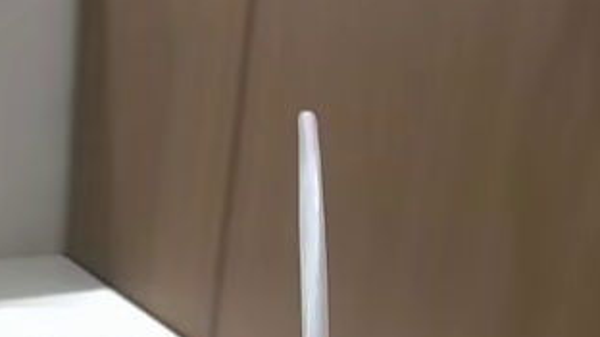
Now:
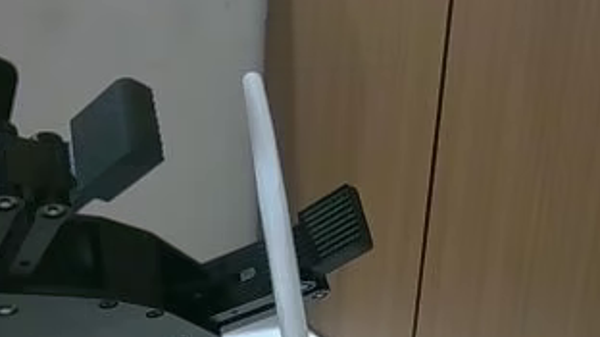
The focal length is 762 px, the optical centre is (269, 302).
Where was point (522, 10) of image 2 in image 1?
out of view
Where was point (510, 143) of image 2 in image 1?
[304, 107]
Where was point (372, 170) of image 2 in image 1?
[179, 134]
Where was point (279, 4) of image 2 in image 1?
out of view
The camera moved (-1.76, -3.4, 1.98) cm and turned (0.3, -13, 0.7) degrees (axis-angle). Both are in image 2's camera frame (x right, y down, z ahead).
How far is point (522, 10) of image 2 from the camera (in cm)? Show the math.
Match in image 1: out of view, so can't triangulate
Estimated depth ~ 52.9 cm
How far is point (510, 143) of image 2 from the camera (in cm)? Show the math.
Match in image 1: (304, 107)
Lens distortion: small
With the camera's turn undone = (304, 107) rotated by (-0.3, 13, -0.7) degrees = (480, 103)
Parallax in y = 103 - 143 = -40 px
Pixels from centre = 103 - 302 = -199 px
Depth = (focal length * move down - pixels from centre * move ahead) / parallax = (762 * (-3.4) - (-199) * 1.98) / (-40) = (-2590.8 - (-394.02)) / (-40) = -2196.78 / (-40) = 54.9 cm
